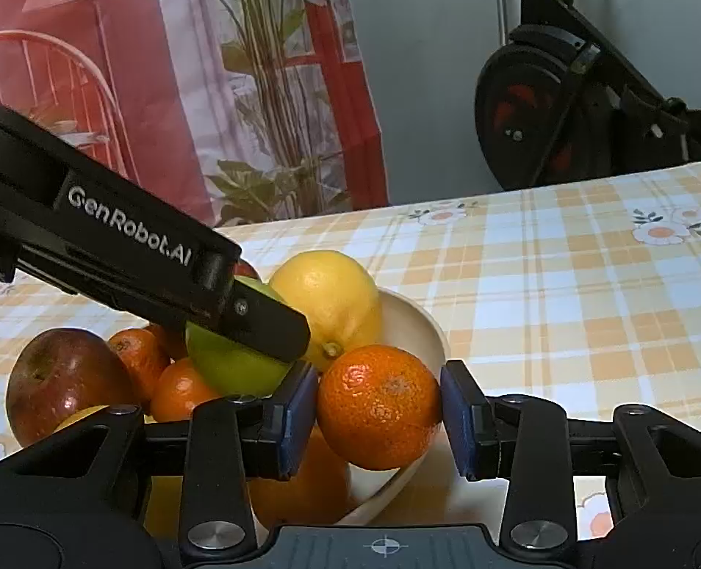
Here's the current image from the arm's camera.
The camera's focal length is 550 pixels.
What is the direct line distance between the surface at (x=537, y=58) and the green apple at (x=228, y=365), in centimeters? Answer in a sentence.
Measured point to point, the surface at (x=537, y=58) and the green apple at (x=228, y=365) are 118.4 cm apart.
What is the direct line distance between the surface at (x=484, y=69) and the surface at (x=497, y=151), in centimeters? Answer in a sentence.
Measured point to point, the surface at (x=484, y=69) and the surface at (x=497, y=151) are 22.8 cm apart.
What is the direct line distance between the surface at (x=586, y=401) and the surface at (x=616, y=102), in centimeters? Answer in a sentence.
Measured point to point, the surface at (x=586, y=401) and the surface at (x=616, y=102) are 111.6 cm apart.
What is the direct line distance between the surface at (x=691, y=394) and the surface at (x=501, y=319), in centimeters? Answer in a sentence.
Measured point to point, the surface at (x=691, y=394) and the surface at (x=501, y=319) are 11.0 cm apart.
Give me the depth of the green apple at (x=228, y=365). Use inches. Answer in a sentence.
Measured from the camera, the green apple at (x=228, y=365) is 7.7 in away.
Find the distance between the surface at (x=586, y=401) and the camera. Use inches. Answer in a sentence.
The camera sees the surface at (x=586, y=401) at a depth of 8.0 in.
